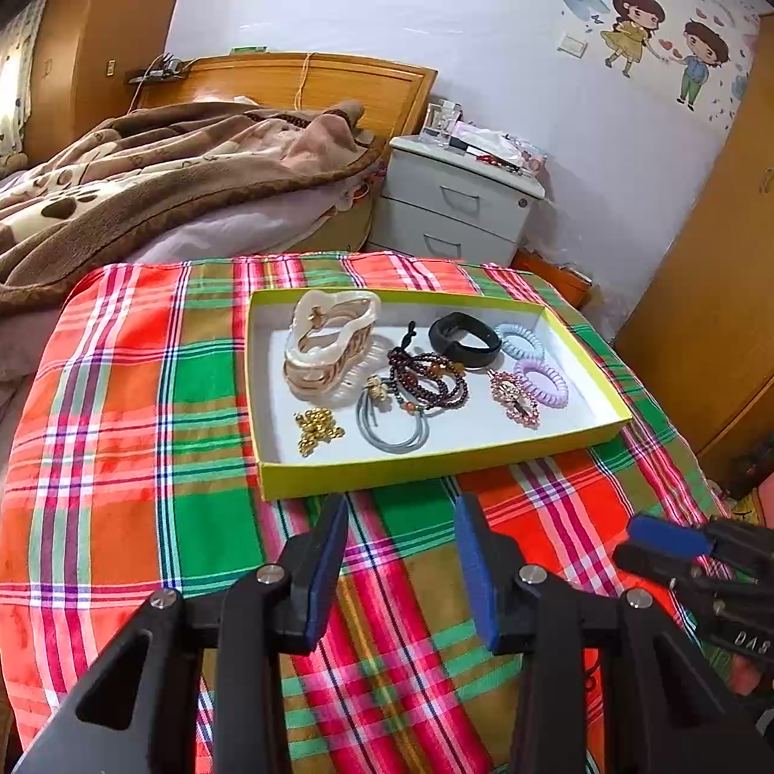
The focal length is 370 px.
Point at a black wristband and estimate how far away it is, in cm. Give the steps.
Pixel: (439, 334)
Edge pixels: (433, 324), (496, 356)
Size in the image = sqrt((496 - 433)^2 + (356 - 324)^2) = 71 px
Real size ≈ 5.7 cm
Distance = focal length * real size / size in the image = 370 * 5.7 / 71 = 29.7 cm
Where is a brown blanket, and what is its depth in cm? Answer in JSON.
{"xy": [148, 170], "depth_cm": 57.2}
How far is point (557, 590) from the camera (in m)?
0.070
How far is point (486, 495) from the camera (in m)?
0.216
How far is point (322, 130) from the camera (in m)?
0.675
